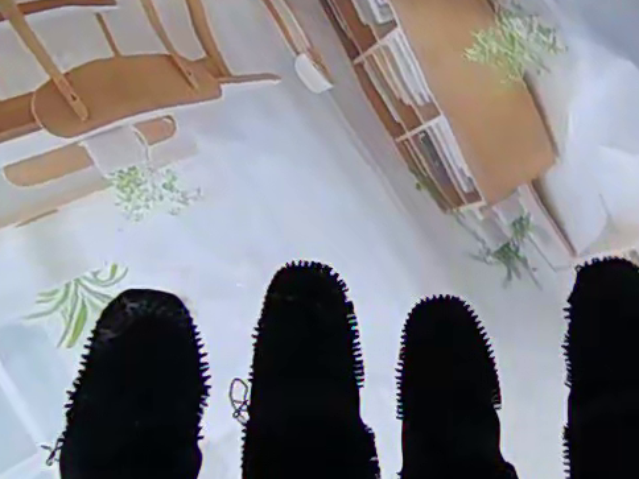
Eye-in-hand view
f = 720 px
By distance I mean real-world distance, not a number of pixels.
Distance (the spot at pixel (316, 441), the spot at pixel (264, 21)): 79 cm
the spot at pixel (153, 112) distance from the spot at pixel (215, 65): 11 cm
the spot at pixel (215, 65) z distance from camera: 77 cm
the spot at pixel (153, 112) distance to camera: 70 cm
real distance the spot at pixel (102, 231) to the spot at pixel (231, 342): 14 cm
the spot at pixel (264, 21) observed depth: 85 cm
farther from viewpoint the spot at pixel (460, 178) vs the spot at pixel (231, 342): the spot at pixel (460, 178)
the spot at pixel (102, 231) camera depth: 65 cm
